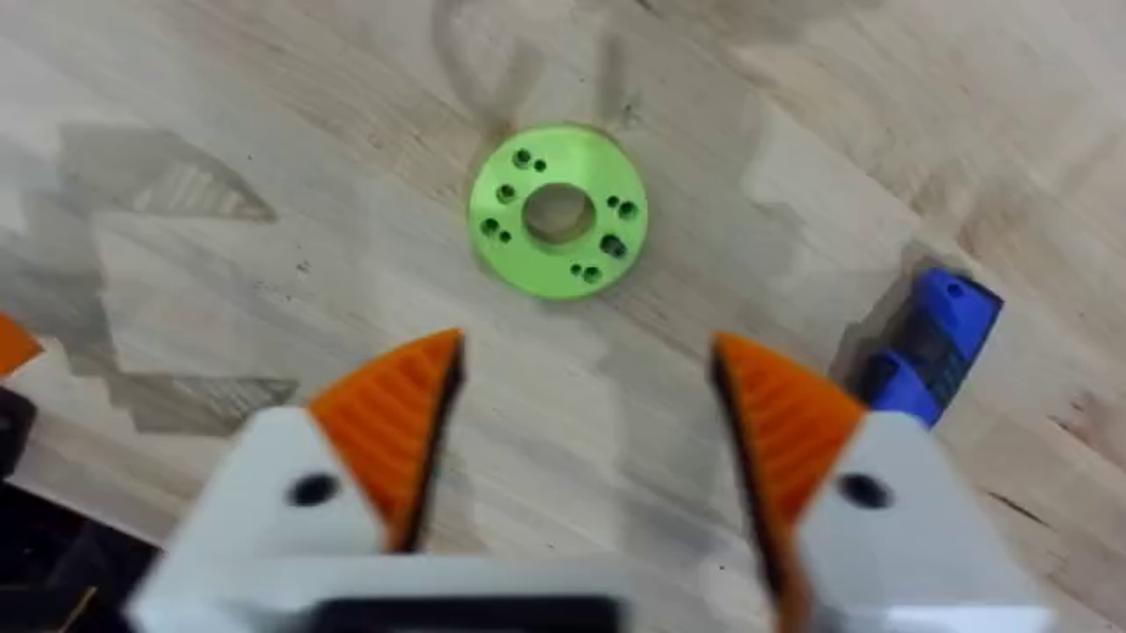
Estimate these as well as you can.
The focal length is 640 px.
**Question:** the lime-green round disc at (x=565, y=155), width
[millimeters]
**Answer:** approx. 89 mm

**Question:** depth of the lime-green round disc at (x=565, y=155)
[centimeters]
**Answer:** approx. 31.0 cm

